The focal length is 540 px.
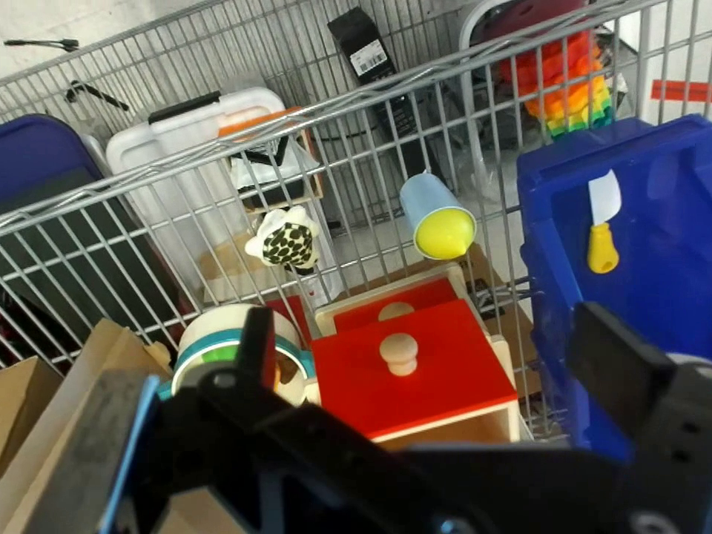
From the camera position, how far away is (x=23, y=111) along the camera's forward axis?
1.01 m

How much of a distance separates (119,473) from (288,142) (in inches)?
29.83

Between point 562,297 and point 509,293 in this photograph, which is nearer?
point 562,297

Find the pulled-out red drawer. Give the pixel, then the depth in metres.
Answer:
(429, 380), 0.338 metres

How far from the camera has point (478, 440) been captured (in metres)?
0.36

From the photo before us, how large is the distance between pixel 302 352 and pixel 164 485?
0.40 m

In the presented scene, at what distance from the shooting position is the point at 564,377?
0.47 meters

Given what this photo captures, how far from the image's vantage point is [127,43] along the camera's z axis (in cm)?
94.7

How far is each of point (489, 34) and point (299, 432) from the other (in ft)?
2.98

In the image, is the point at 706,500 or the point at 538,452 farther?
the point at 538,452

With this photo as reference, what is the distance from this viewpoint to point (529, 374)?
64.0 centimetres

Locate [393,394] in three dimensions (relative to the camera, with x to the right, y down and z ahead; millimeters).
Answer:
(23, 79, 337)

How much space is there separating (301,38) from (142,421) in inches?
38.42

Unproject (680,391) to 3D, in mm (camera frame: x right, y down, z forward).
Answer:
(64, 25, 112)

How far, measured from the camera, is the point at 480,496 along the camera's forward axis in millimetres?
84

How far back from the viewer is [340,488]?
79 mm

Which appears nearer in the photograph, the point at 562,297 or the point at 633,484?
the point at 633,484

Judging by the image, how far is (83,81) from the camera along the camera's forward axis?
99.2 cm
